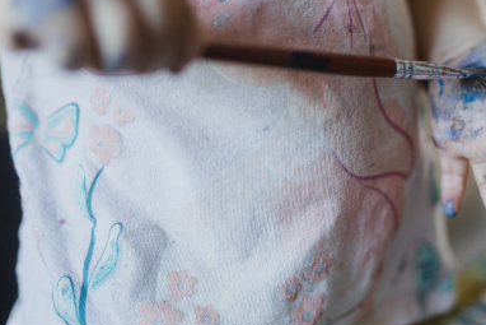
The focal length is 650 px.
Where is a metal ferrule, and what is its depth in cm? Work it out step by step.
Position in the image: (426, 70)
Endpoints: (397, 68), (471, 75)
Size in pixels = √((471 - 397)² + (75 - 68)²) = 74 px
True size ≈ 3.6 cm
Distance from the camera = focal length · true size / size in pixels = 650 · 3.6 / 74 = 31.6 cm
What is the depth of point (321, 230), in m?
0.30
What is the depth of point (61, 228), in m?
0.30
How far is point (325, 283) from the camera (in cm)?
31.3
